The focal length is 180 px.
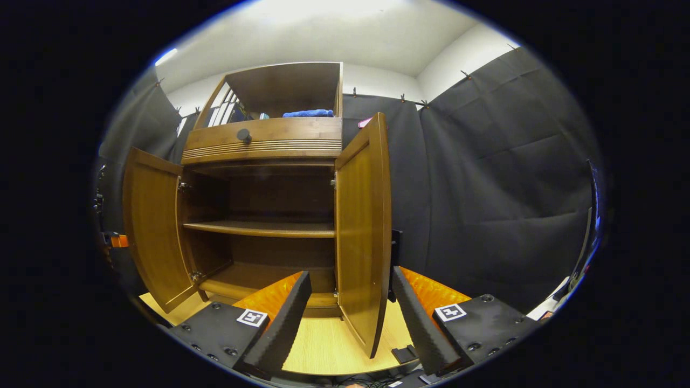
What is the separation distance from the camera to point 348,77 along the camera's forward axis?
1.814m

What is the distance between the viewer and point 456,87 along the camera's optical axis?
775 millimetres

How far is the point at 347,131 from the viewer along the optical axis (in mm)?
1074

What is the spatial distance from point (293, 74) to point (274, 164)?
1.901 ft

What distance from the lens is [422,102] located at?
4.085 feet

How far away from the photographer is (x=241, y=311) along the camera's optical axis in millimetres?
61

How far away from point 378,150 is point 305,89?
0.799m

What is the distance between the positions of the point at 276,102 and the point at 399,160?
89.7 cm

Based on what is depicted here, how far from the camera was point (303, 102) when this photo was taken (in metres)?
0.817

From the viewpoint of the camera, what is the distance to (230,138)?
1.347 ft

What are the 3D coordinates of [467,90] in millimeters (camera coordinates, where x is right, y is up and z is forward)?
(785, 795, 685)

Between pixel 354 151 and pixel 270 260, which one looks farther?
pixel 270 260

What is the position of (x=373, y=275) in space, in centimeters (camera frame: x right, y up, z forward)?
(3.8, -12.3, 21.8)

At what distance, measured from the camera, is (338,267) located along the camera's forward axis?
0.441m

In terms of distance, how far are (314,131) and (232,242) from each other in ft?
2.555

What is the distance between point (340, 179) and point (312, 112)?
0.984 feet

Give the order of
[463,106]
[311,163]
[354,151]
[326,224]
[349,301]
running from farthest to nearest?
[463,106], [326,224], [311,163], [349,301], [354,151]

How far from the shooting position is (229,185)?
75.9 cm

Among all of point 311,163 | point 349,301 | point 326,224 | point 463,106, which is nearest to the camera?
point 349,301

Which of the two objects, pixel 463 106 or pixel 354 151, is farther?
pixel 463 106

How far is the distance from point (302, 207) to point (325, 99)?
671mm

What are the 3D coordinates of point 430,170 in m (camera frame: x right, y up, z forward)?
(0.600, 0.223, 1.107)

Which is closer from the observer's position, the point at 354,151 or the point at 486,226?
the point at 354,151
